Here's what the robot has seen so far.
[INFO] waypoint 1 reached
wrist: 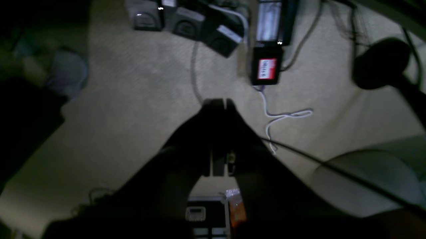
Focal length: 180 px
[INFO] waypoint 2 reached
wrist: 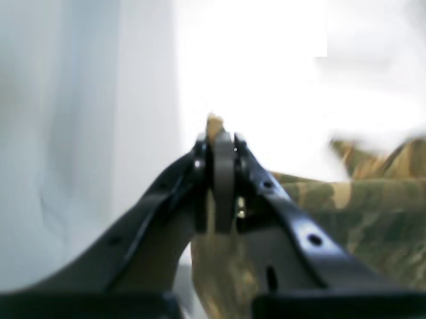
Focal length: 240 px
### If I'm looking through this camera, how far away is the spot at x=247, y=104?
About 44 cm from the camera.

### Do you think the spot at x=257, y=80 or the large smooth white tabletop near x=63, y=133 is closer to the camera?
Closer: the large smooth white tabletop near x=63, y=133

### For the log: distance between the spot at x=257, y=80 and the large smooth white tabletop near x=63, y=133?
35 cm

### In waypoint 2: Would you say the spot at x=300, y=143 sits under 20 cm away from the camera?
No

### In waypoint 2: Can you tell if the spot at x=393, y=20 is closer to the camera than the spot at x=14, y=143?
No

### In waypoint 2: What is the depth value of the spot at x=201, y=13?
About 55 cm from the camera.

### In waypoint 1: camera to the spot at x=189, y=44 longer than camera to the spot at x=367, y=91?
No

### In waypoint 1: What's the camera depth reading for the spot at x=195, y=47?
35 cm, roughly.

